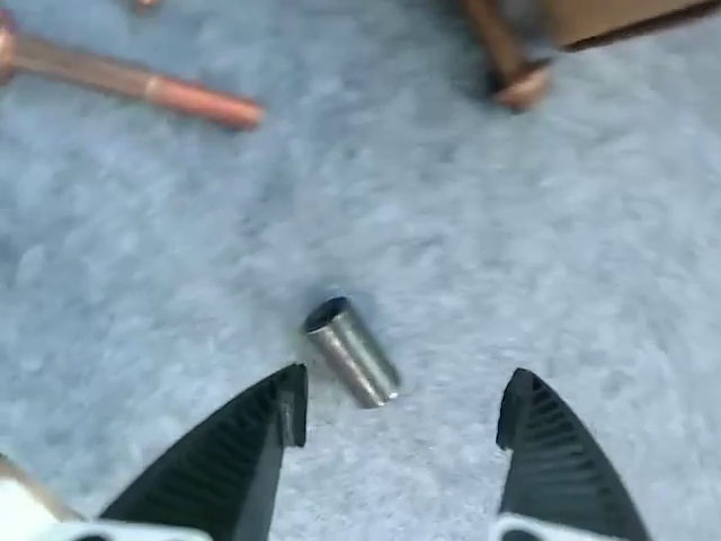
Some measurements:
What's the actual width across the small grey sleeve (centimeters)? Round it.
2
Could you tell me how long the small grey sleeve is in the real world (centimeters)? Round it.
4
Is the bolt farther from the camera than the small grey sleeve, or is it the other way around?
small grey sleeve
